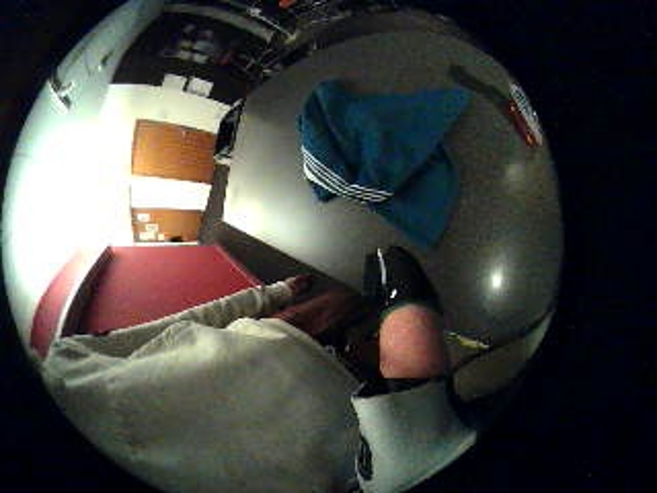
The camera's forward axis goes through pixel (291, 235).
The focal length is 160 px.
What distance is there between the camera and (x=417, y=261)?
19.8cm

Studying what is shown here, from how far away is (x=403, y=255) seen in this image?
0.194 m
